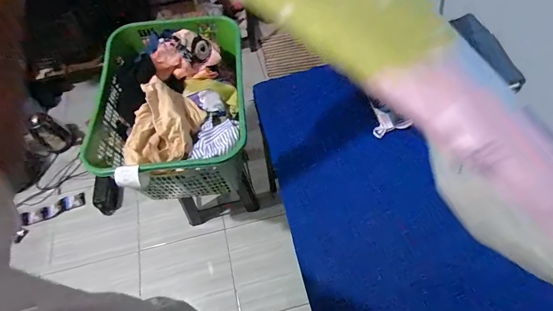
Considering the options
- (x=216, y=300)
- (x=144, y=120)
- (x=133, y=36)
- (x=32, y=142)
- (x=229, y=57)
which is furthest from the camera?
(x=32, y=142)

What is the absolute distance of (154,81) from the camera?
877mm

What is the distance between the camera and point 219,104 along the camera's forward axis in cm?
95.6

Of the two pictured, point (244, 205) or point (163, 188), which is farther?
point (244, 205)

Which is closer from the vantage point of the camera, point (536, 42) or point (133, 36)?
point (133, 36)

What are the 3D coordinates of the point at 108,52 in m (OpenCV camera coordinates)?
(-0.535, -0.330, 1.002)

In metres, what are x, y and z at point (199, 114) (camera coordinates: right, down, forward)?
(-0.224, -0.119, 0.918)

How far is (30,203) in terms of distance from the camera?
62.02 inches

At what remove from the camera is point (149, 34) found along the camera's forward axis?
1.042 m

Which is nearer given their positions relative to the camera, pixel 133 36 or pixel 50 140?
pixel 133 36

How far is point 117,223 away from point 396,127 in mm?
1346

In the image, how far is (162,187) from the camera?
36.86 inches

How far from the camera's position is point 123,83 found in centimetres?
104.9

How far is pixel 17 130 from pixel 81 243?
662 millimetres

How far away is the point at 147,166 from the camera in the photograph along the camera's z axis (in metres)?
0.776

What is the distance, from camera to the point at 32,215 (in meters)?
1.538

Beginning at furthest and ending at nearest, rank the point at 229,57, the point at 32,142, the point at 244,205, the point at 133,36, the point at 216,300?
the point at 32,142, the point at 244,205, the point at 216,300, the point at 229,57, the point at 133,36

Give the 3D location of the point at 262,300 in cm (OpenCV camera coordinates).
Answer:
(-5.8, 61.4, 133.6)

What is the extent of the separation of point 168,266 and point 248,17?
57.33 inches

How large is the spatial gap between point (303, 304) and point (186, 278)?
529 mm

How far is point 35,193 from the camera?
1.594 meters

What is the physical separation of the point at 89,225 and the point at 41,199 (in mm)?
318

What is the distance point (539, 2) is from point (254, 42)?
56.87 inches
